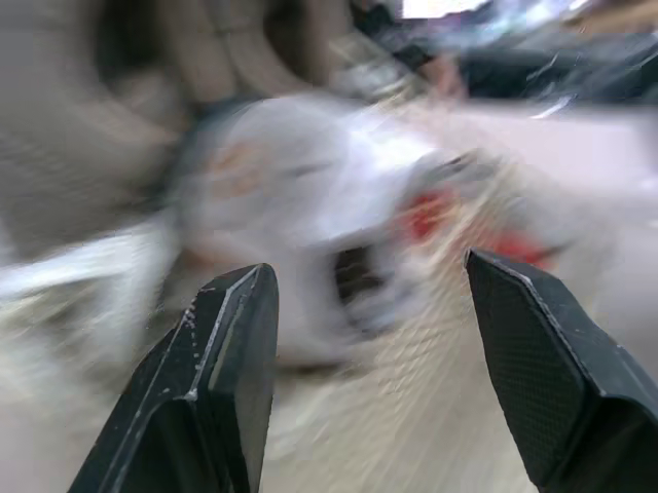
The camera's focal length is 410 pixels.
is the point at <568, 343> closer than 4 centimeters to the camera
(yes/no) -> no
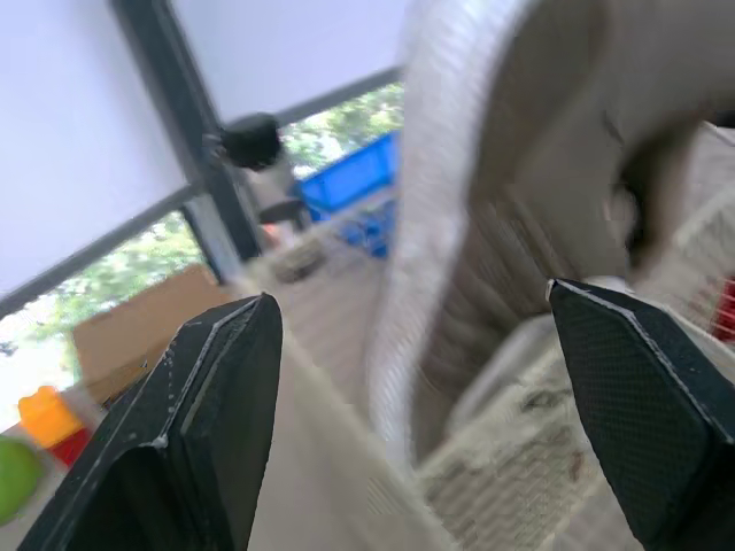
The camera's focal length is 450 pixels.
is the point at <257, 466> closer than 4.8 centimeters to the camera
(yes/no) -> no
